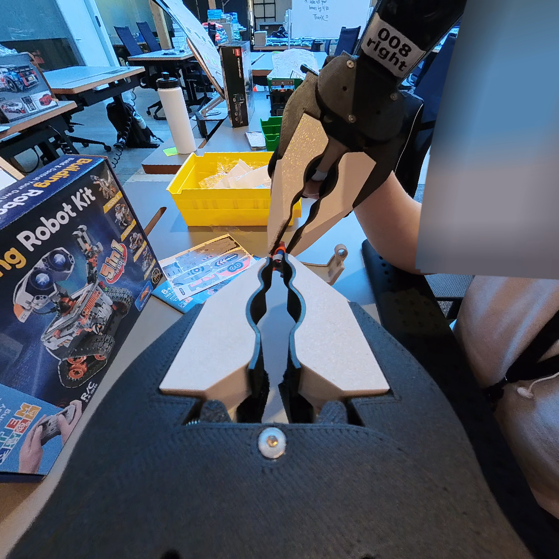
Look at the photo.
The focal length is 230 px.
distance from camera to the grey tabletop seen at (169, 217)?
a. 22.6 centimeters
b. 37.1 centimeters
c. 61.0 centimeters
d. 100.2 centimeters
c. 61.0 centimeters
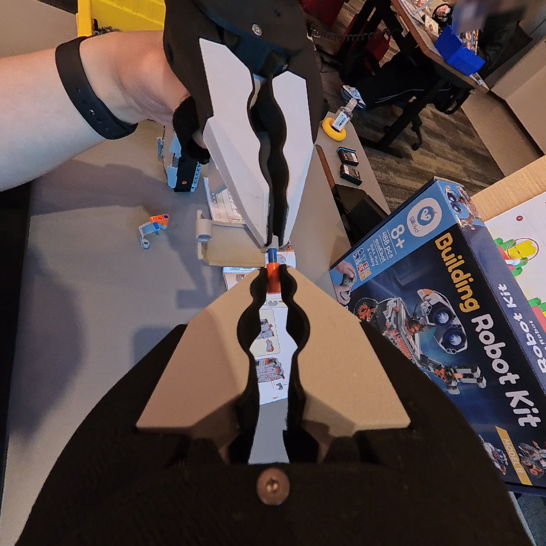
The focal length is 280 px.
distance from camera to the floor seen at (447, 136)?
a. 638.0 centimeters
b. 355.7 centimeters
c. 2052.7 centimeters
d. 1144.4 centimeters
b. 355.7 centimeters
